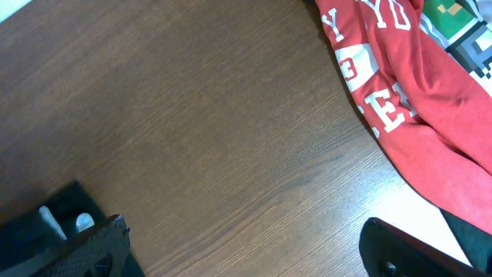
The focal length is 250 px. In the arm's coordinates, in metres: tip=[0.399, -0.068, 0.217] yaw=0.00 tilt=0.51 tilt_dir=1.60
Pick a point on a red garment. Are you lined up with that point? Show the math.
Red garment: pixel (436, 138)
Spot straight below the gripper: (247, 180)
Error right in the picture ≈ 0.227 m
Error up in the picture ≈ 0.051 m
Picture right, in the arm's axes = (cos(yaw), sin(yaw)) = (cos(0.00), sin(0.00)) = (1.000, 0.000)
Picture up, in the arm's axes = (-sin(yaw), cos(yaw)) = (0.000, 1.000)
Move = error right × picture right + error up × picture up = 0.227 × (1.000, 0.000) + 0.051 × (0.000, 1.000) = (0.227, 0.051) m
New position = tip + move = (0.399, -0.068) + (0.227, 0.051) = (0.626, -0.017) m
Length of the move = √(0.227² + 0.051²) = 0.233 m
Lined up (within 0.02 m)? 0.233 ≥ 0.02, so no
